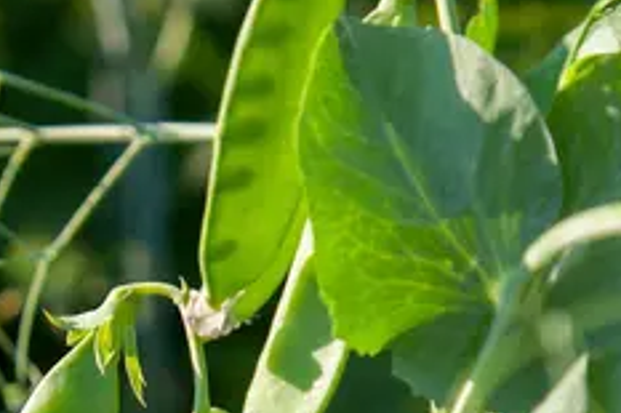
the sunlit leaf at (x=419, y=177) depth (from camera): 45.4 centimeters.
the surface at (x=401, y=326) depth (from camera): 46.1 centimeters.
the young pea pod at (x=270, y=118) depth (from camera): 48.3 centimeters.
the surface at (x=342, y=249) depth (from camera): 45.7 centimeters.
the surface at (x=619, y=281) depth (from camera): 44.5 centimeters.
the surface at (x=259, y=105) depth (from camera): 48.3 centimeters.
